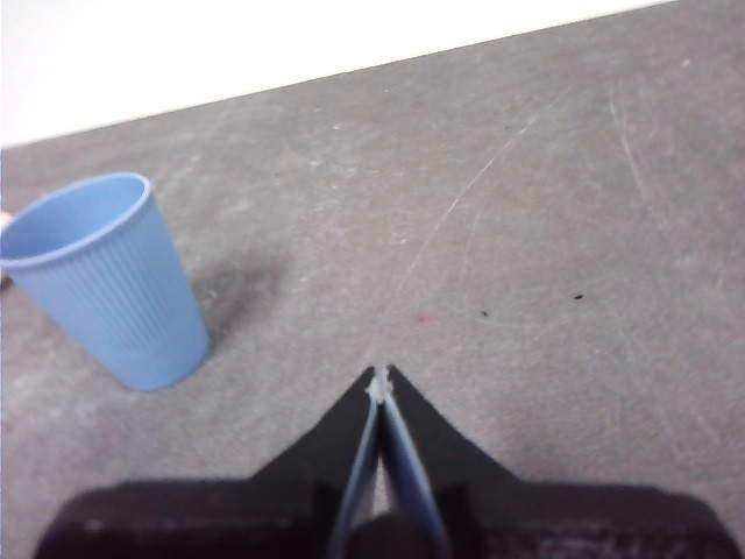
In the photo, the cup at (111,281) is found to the left of the gripper.
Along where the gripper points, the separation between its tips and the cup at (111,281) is 12 centimeters.
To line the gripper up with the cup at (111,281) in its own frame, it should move 13 centimeters to the left and 2 centimeters down.
